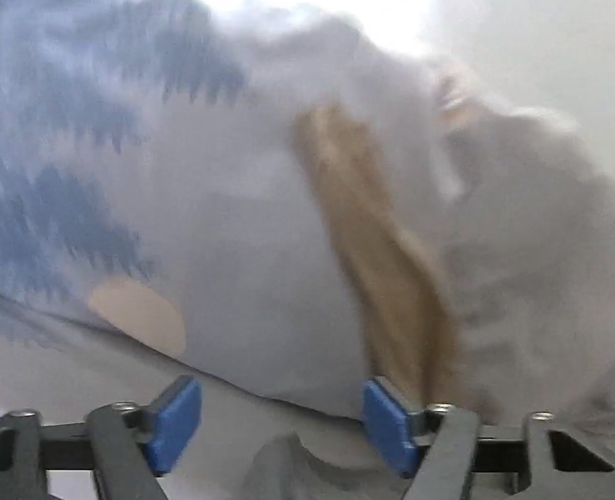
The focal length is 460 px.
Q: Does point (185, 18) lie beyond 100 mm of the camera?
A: yes
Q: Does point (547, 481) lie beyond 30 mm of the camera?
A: yes
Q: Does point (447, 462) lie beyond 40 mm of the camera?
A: yes
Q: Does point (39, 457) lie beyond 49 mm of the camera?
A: yes
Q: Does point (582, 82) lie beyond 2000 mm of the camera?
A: no
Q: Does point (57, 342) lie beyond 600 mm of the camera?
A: no
